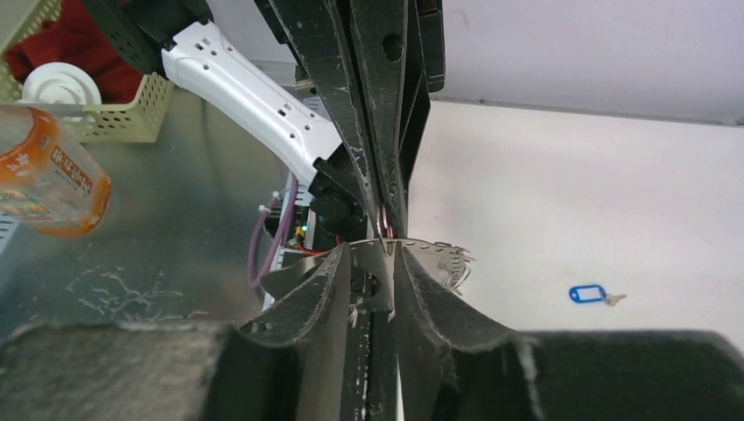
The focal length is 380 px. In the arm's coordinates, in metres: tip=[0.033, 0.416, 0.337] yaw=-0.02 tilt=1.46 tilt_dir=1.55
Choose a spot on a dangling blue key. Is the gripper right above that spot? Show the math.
Dangling blue key: at (584, 294)
Spot straight below the gripper: (359, 379)
Offset right in the image ≈ 0.292 m
Offset up in the image ≈ 0.103 m
Image right, in the arm's axes = (cos(yaw), sin(yaw)) = (cos(-0.02), sin(-0.02)) = (1.000, -0.020)
Image up, in the arm's axes = (-sin(yaw), cos(yaw)) = (0.020, 1.000)
Move = offset right * image right + offset up * image up = 0.292 * (1.000, -0.020) + 0.103 * (0.020, 1.000) = (0.294, 0.097) m
Goal = tip + move = (0.033, 0.416) + (0.294, 0.097) = (0.327, 0.513) m
Length of the move = sqrt(0.294^2 + 0.097^2) = 0.310 m
Lined up (within 0.02 m)? 0.310 >= 0.02, so no
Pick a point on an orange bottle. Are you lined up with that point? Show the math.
Orange bottle: at (55, 183)
Spot straight below the gripper: (359, 379)
Offset right in the image ≈ -0.337 m
Offset up in the image ≈ 0.177 m
Image right, in the arm's axes = (cos(yaw), sin(yaw)) = (cos(-0.02), sin(-0.02)) = (1.000, -0.020)
Image up, in the arm's axes = (-sin(yaw), cos(yaw)) = (0.020, 1.000)
Move = offset right * image right + offset up * image up = -0.337 * (1.000, -0.020) + 0.177 * (0.020, 1.000) = (-0.333, 0.184) m
Goal = tip + move = (0.033, 0.416) + (-0.333, 0.184) = (-0.300, 0.600) m
Length of the move = sqrt((-0.333)^2 + 0.184^2) = 0.380 m
Lined up (within 0.02 m)? 0.380 >= 0.02, so no
